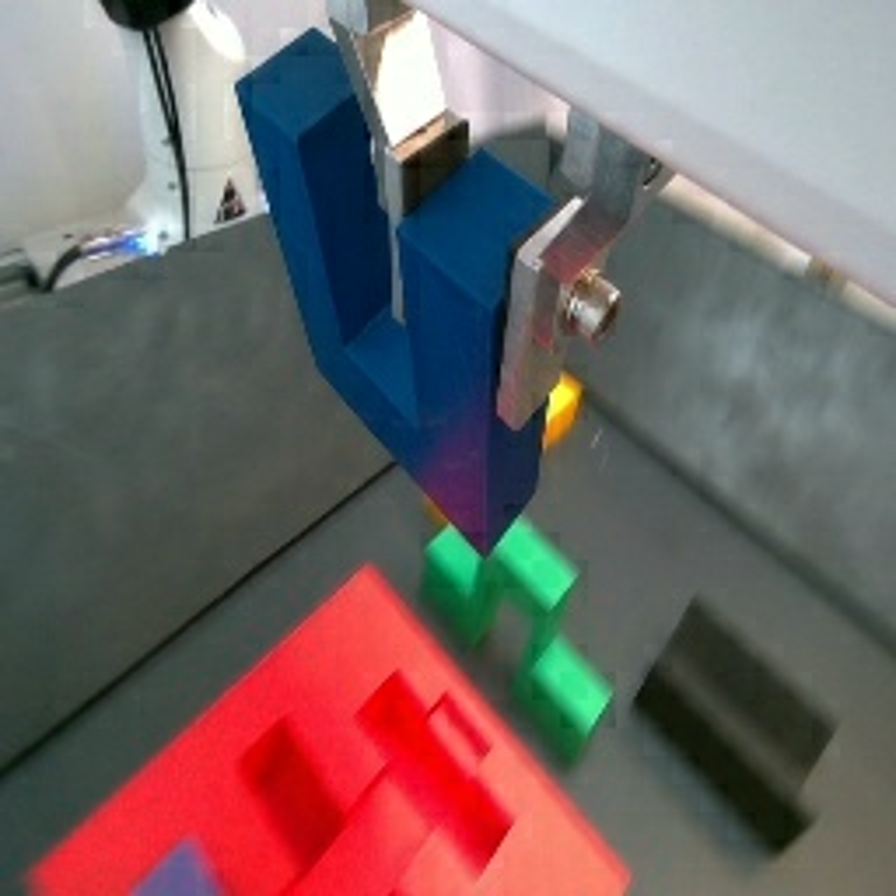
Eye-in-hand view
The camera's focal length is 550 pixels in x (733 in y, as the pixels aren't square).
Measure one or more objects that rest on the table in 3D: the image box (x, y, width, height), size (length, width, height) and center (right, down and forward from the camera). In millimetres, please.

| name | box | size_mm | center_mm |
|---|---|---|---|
| green plastic block | [514, 637, 98, 123] | [59, 36, 45] | [83, 142, 409] |
| black block | [637, 602, 196, 248] | [116, 90, 49] | [219, 154, 420] |

